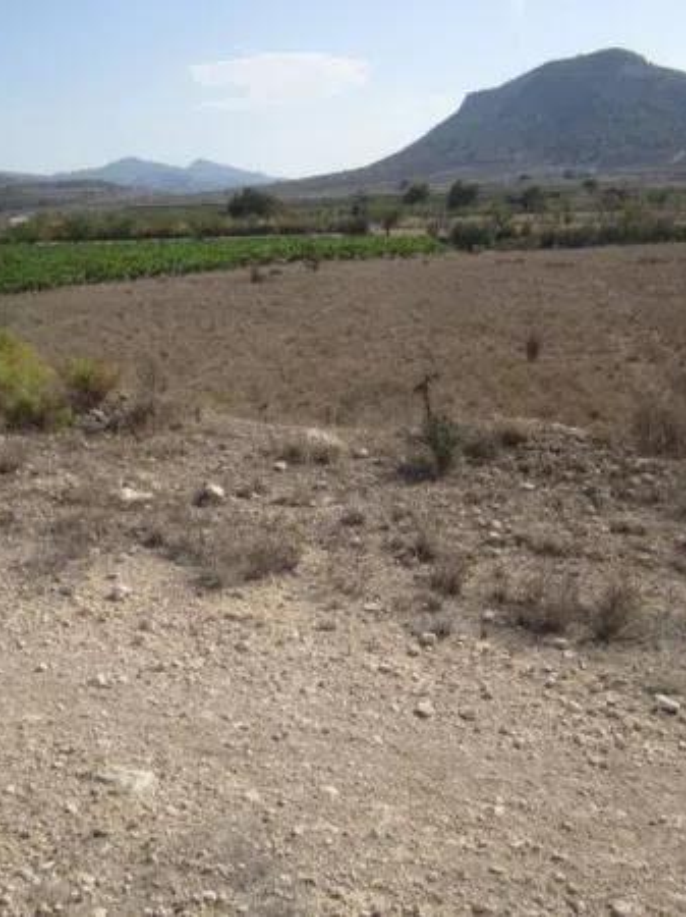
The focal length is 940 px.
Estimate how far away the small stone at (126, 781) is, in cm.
411.3
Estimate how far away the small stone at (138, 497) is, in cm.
816.4
